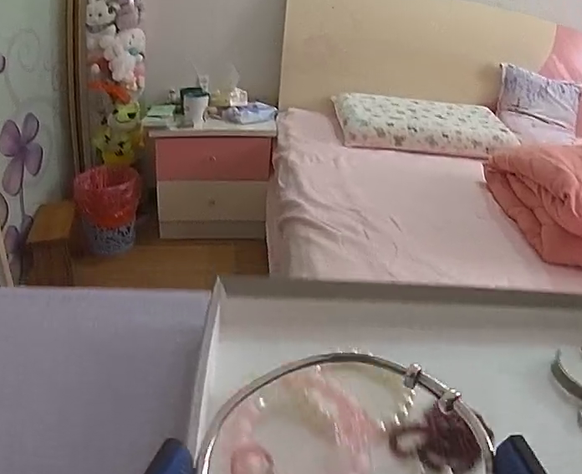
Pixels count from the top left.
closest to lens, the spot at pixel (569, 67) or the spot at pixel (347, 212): spot at pixel (347, 212)
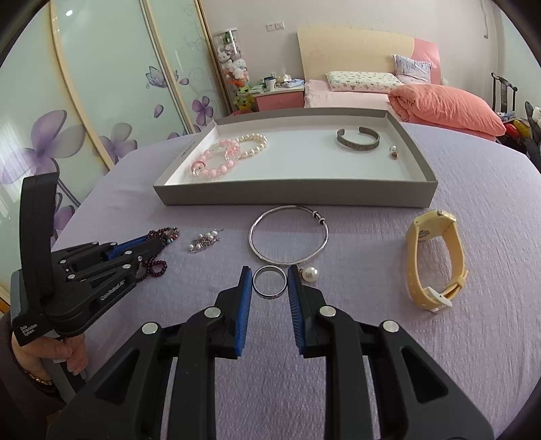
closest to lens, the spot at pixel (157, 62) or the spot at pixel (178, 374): spot at pixel (178, 374)
